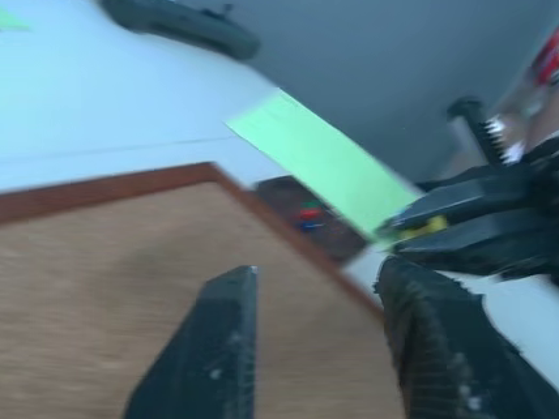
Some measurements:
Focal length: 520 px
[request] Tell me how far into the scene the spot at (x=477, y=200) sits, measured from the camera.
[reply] In this image, the depth of the spot at (x=477, y=200) is roughly 7.2 in.
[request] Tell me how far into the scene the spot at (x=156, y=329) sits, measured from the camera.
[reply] In this image, the depth of the spot at (x=156, y=329) is roughly 8.2 in.
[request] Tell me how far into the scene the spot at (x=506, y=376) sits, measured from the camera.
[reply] In this image, the depth of the spot at (x=506, y=376) is roughly 2.5 in.
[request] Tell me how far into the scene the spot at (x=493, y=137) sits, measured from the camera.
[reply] In this image, the depth of the spot at (x=493, y=137) is roughly 10.8 in.
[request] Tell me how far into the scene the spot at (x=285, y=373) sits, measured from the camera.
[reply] In this image, the depth of the spot at (x=285, y=373) is roughly 8.9 in.
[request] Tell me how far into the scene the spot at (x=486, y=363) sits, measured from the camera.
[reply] In this image, the depth of the spot at (x=486, y=363) is roughly 2.5 in.
